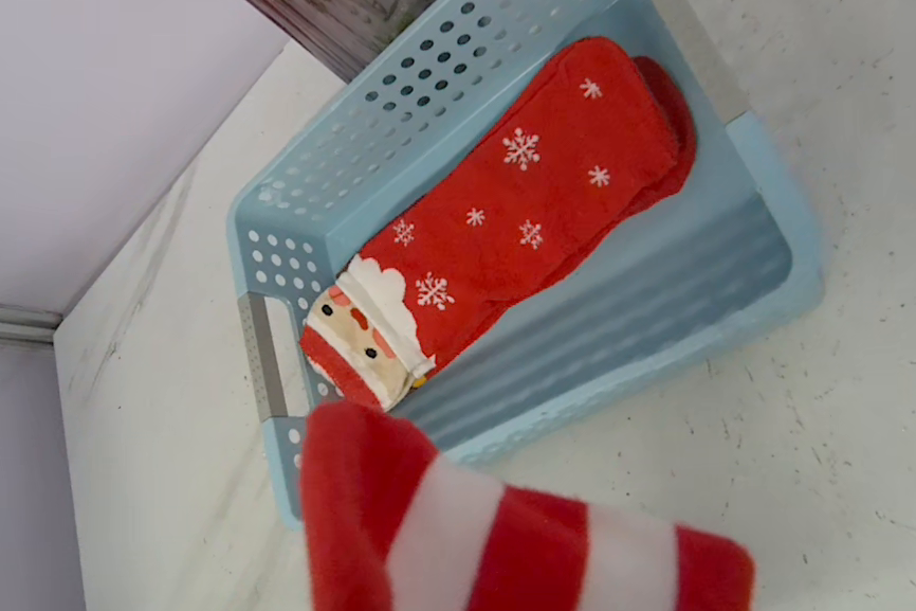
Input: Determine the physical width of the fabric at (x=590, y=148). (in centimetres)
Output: 8.3
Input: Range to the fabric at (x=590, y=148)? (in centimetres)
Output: 37.2
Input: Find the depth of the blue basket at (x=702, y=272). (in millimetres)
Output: 348
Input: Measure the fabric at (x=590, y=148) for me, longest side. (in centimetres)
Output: 24.7
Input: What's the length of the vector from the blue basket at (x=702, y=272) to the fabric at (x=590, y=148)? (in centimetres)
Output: 8.1
